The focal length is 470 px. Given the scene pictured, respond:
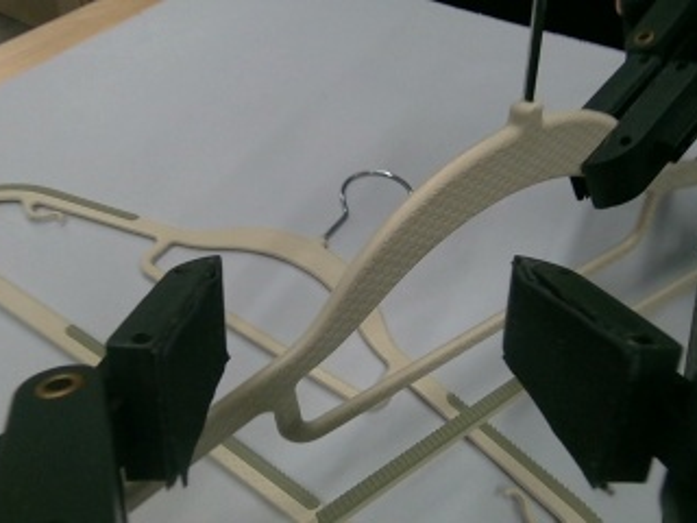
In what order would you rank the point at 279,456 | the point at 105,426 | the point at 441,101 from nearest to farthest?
the point at 105,426 → the point at 279,456 → the point at 441,101

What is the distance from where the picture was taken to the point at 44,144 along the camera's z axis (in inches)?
12.35

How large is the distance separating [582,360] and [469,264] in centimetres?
20.4

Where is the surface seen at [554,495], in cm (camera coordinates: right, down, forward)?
(8.6, 9.9, 20.4)

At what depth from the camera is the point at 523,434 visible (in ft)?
0.722

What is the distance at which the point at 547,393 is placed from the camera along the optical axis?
3.52 inches

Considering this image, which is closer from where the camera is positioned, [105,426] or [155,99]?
[105,426]

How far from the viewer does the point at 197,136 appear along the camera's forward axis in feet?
1.091

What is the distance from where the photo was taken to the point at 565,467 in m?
0.213

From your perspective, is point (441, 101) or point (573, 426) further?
point (441, 101)

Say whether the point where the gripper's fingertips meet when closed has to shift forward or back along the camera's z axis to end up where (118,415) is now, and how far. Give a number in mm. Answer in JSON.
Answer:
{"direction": "back", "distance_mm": 49}

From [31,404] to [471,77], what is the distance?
0.416 meters

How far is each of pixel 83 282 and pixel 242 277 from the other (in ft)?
0.285

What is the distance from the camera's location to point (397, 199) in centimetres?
31.0

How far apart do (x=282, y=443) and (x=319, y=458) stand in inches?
0.70

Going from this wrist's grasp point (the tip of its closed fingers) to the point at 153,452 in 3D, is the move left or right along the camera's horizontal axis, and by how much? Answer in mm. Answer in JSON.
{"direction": "left", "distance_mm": 31}

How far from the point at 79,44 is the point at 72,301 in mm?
280

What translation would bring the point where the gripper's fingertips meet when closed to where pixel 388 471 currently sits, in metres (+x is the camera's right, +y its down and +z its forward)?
(0.015, 0.081, 0.086)

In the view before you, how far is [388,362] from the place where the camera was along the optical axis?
0.232 metres

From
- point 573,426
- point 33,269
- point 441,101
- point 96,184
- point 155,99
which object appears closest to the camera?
point 573,426

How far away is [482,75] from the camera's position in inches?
16.23

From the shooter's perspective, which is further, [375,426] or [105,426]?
[375,426]

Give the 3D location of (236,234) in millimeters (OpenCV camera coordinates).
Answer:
(-67, -16, 277)

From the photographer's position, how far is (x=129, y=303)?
243 mm

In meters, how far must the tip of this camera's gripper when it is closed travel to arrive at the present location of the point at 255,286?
0.154

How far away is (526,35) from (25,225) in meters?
0.454

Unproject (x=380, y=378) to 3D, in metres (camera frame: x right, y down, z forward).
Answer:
(0.015, 0.056, 0.230)
